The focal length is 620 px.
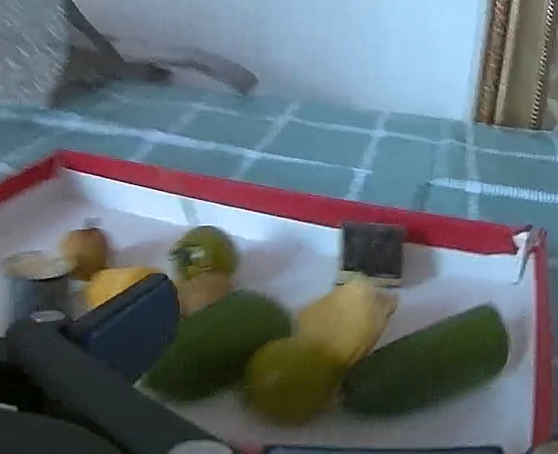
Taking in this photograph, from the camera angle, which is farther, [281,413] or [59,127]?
[59,127]

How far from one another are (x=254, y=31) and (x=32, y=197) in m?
0.494

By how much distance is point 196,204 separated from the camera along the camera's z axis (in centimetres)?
38.8

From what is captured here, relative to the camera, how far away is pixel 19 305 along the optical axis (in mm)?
270

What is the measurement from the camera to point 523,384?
0.252 m

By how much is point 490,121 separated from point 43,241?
51.4cm

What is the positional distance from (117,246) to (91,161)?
7.5 centimetres

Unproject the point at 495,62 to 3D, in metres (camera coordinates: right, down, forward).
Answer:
(0.241, -0.182, 0.646)

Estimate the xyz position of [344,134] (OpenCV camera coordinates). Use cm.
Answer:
(6.1, -8.6, 57.1)

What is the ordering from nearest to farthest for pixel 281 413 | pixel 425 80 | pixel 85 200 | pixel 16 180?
pixel 281 413 < pixel 16 180 < pixel 85 200 < pixel 425 80

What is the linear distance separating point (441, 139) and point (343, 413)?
384mm

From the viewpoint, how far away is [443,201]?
445mm

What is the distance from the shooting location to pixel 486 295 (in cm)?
32.6

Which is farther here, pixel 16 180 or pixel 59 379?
pixel 16 180

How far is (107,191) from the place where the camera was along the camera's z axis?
0.407m

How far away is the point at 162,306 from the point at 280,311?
15.1 cm

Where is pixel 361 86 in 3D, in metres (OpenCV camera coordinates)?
(0.108, -0.184, 0.794)

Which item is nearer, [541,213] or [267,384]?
[267,384]

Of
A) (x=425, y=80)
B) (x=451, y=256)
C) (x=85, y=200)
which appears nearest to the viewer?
(x=451, y=256)

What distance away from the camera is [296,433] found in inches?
9.51

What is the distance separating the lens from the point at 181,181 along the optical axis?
15.33 inches

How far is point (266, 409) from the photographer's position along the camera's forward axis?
0.789 ft

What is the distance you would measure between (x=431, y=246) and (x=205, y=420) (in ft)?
0.559
